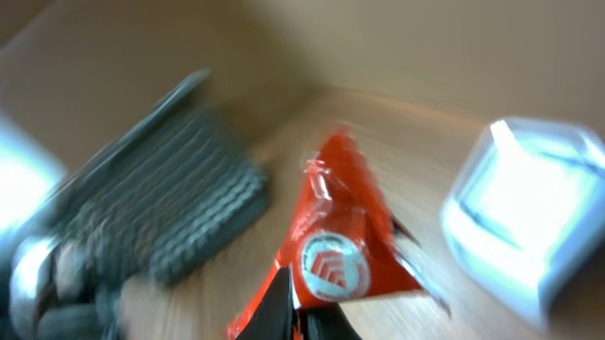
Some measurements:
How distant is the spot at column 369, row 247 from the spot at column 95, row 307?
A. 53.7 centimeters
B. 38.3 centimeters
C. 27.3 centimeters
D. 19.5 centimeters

A

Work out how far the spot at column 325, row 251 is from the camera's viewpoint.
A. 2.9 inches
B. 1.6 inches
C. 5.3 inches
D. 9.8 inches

A

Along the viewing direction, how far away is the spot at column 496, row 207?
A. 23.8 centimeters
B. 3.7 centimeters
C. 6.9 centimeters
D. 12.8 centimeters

A

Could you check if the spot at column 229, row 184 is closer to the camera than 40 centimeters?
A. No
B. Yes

A

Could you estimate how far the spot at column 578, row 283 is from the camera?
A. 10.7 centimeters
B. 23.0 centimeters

B

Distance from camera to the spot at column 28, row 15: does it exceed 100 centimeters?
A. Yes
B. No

B

